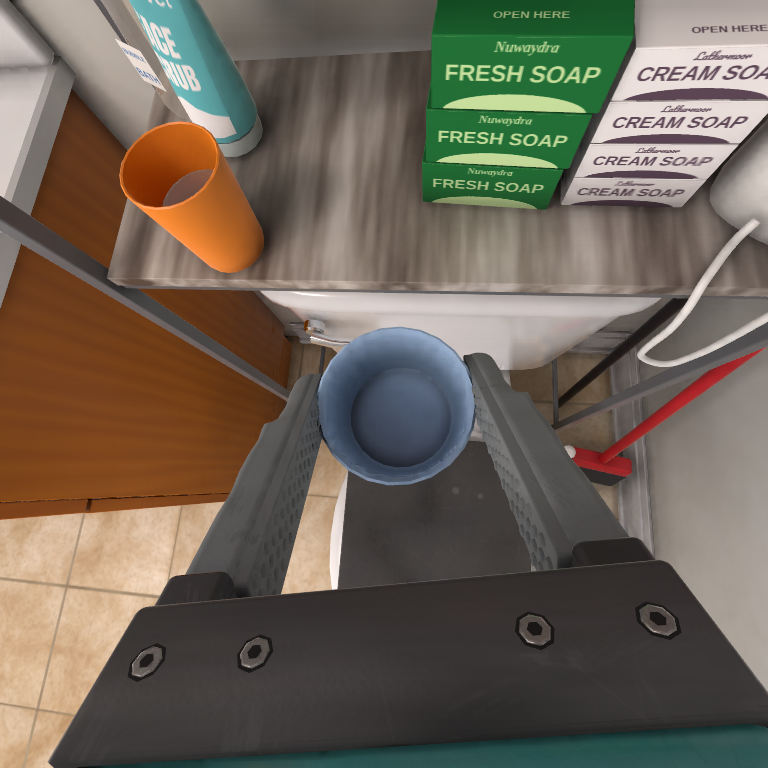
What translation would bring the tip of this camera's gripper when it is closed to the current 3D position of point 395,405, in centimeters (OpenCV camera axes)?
(0.1, 1.1, 1.2)

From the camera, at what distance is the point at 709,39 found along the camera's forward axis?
201mm

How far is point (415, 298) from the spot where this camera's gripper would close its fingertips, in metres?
0.301

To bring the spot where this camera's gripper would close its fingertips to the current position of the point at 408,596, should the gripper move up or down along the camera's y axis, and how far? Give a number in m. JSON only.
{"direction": "down", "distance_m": 0.032}

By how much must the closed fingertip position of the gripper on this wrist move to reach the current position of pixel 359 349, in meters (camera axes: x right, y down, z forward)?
(-0.014, -0.013, -0.008)

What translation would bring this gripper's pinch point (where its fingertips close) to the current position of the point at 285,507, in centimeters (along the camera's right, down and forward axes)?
(-3.0, 3.3, -6.5)

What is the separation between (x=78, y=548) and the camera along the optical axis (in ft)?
3.845

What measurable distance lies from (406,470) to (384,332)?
0.185 ft

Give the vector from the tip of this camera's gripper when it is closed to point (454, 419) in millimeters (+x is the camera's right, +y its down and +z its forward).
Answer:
(26, 16, 1)

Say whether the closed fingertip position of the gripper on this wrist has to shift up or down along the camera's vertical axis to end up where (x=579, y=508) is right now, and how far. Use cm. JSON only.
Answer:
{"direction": "down", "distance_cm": 2.6}

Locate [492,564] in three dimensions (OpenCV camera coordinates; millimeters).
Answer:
(169, 281, 621)

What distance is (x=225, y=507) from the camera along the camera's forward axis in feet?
0.318

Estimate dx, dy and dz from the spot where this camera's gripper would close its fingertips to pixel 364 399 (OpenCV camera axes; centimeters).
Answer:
(-1.3, 0.8, 1.4)

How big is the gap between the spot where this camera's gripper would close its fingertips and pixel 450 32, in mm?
189

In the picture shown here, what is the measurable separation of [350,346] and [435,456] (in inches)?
2.27

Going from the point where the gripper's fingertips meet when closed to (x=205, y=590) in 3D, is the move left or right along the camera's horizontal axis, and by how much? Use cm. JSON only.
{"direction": "left", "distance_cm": 3.7}

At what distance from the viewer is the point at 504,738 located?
42 millimetres

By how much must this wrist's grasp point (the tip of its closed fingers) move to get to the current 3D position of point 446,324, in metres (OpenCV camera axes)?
(0.077, -0.077, 0.351)

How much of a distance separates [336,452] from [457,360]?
5.6cm

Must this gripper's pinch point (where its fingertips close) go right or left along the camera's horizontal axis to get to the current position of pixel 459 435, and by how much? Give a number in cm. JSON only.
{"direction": "right", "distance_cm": 2.4}
